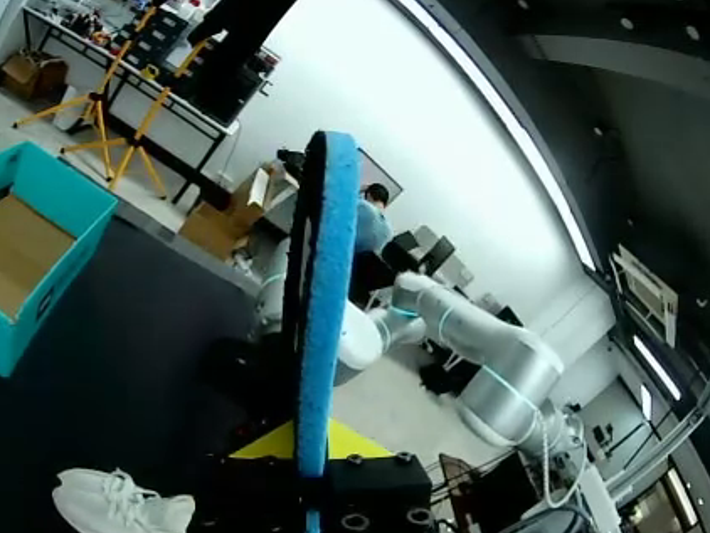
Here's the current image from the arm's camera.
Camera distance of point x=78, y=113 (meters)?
2.01 meters
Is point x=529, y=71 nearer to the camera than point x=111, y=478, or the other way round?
Point x=111, y=478
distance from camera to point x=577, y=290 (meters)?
4.48 meters
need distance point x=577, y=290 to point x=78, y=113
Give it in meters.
6.19 meters
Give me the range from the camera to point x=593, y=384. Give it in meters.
5.55 meters
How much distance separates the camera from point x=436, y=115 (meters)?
3.05 meters
